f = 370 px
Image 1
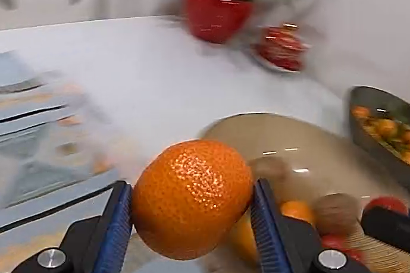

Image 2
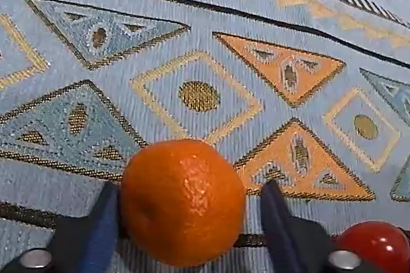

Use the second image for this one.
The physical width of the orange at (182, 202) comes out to 4 cm.
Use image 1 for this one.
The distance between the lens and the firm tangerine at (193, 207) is 11 cm.
